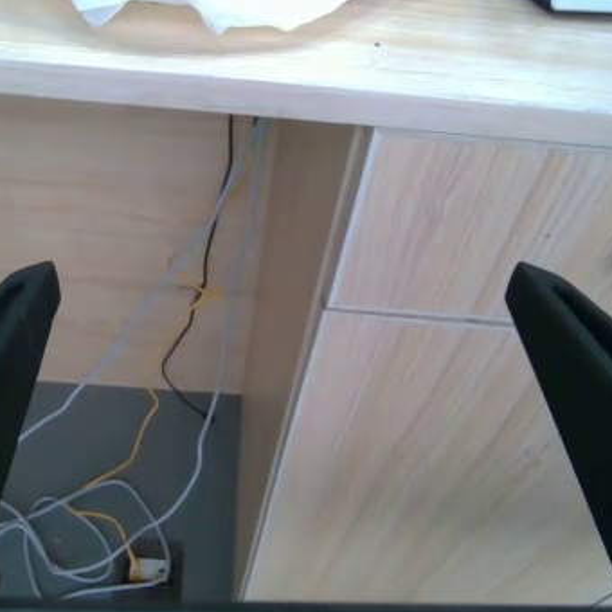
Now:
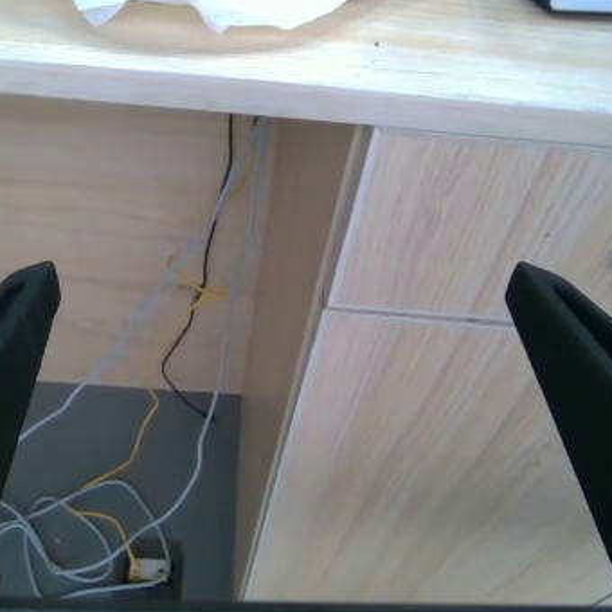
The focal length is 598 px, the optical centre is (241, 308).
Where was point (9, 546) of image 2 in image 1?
[10, 546]
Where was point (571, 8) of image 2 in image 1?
[572, 8]
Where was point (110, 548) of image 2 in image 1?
[110, 548]
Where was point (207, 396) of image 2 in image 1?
[207, 397]
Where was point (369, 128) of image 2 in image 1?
[369, 129]
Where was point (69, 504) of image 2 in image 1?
[69, 504]
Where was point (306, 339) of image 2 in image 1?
[306, 340]
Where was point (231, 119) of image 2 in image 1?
[231, 119]
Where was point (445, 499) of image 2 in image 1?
[445, 500]
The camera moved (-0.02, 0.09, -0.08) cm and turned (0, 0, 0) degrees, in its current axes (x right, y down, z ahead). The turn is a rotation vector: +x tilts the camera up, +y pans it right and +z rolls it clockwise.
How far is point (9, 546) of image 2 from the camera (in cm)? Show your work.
Match in image 1: (10, 546)
Lens distortion: small
Corrected for the turn = (10, 546) rotated by (0, 0, 0) degrees = (10, 546)
Parallax in x = 10 - 9 = 1 px, too small to triangulate
Depth ~ 104.1 cm
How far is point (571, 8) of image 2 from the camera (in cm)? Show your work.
Match in image 1: (572, 8)
Lens distortion: small
Corrected for the turn = (572, 8) rotated by (0, 0, 0) degrees = (572, 8)
Parallax in x = 572 - 571 = 1 px, too small to triangulate
Depth ~ 32.1 cm
